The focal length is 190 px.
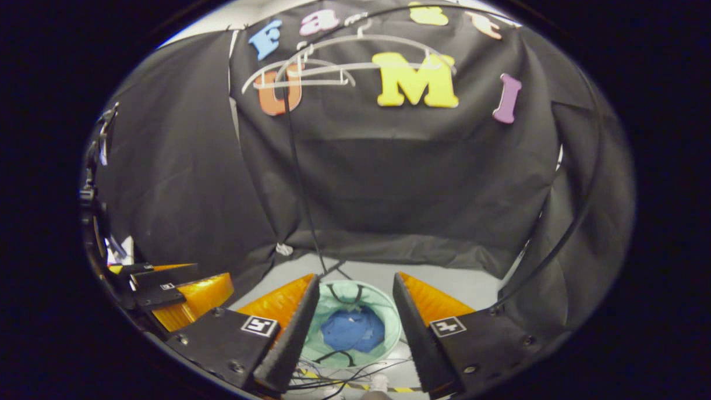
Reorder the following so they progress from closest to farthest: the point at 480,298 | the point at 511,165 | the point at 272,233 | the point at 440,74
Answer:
the point at 440,74 < the point at 511,165 < the point at 480,298 < the point at 272,233

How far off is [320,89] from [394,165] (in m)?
0.523

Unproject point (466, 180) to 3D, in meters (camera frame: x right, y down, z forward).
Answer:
(0.530, -0.110, 0.773)

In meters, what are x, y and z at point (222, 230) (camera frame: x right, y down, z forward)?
(-0.846, 0.216, 0.946)

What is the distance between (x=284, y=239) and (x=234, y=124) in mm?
899

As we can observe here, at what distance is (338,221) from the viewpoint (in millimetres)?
1109

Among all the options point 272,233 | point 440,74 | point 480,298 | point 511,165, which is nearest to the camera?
point 440,74

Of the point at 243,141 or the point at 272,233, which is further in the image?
the point at 272,233

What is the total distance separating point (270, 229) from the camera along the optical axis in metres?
1.143

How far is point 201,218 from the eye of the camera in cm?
85.3

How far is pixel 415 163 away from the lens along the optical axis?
31.56 inches

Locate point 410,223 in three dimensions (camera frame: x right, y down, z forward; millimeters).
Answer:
(312, 150, 1022)

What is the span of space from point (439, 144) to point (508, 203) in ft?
1.772

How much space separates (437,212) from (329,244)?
69.8cm

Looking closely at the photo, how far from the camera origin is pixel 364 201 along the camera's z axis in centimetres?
98.6

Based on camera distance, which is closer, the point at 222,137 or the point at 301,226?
the point at 222,137

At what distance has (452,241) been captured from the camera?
1030 mm

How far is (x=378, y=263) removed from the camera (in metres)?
1.128

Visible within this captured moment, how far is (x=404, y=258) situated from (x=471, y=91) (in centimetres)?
109.7

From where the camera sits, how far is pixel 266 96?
73.9 cm

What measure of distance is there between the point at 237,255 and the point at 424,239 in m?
1.257

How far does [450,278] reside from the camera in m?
0.959

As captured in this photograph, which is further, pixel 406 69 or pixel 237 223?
pixel 237 223
